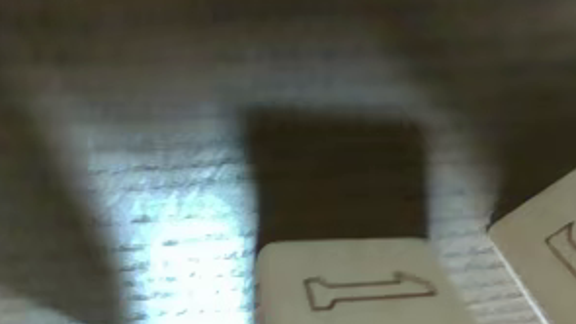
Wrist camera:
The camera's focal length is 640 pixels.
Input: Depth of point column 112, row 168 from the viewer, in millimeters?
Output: 93
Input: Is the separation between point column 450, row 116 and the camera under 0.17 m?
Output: Yes
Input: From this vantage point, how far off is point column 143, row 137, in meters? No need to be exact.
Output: 0.09
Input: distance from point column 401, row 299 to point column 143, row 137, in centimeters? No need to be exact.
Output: 4
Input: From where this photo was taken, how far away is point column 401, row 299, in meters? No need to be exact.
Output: 0.09
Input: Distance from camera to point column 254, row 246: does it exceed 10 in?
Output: No
